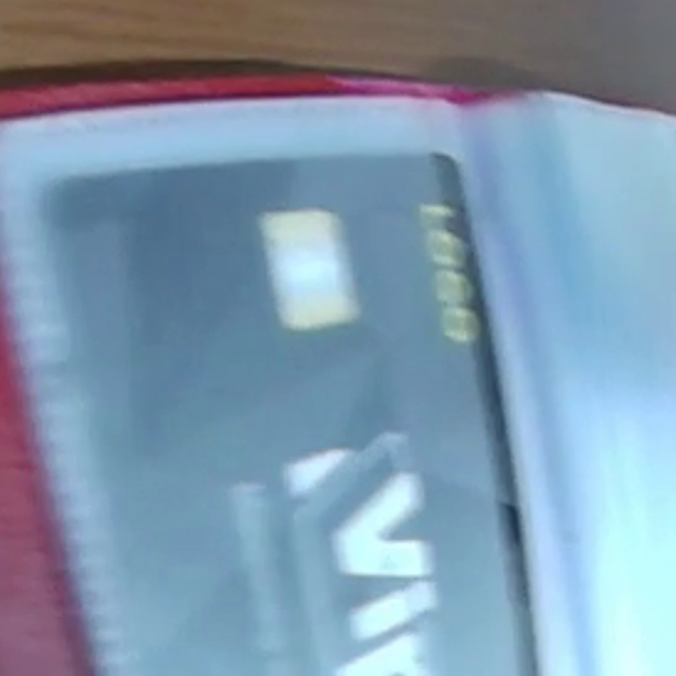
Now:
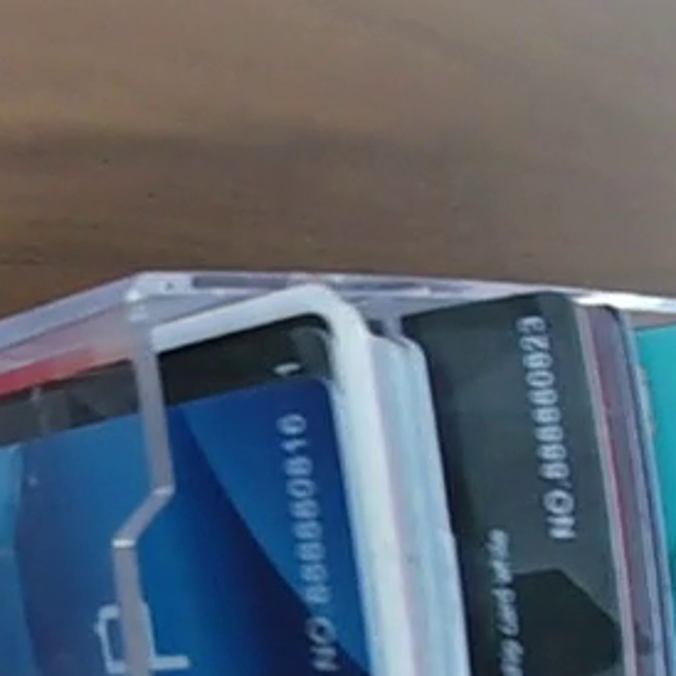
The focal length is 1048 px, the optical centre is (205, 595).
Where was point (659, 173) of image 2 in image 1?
out of view
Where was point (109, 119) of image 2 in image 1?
out of view
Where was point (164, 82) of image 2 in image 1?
out of view
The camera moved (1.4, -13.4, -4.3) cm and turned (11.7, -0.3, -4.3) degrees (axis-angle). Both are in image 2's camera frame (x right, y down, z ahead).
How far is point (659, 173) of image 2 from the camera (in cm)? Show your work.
In image 1: out of view, so can't triangulate
Estimated depth ≈ 26.2 cm
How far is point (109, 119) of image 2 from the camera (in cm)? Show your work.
In image 1: out of view, so can't triangulate
Estimated depth ≈ 15.3 cm
